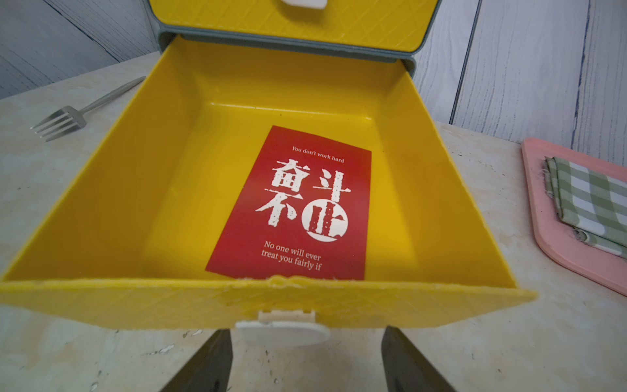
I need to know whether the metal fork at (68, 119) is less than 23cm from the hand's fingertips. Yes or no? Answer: No.
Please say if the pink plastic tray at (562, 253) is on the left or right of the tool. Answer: Right.
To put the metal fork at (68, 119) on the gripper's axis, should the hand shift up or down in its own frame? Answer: Up.
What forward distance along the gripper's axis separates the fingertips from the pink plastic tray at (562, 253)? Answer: 143mm.
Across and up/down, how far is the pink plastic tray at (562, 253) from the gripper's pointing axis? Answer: Right by 289mm, then down by 68mm.
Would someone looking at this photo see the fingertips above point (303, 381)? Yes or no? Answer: Yes.
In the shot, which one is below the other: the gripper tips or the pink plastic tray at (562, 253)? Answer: The gripper tips.
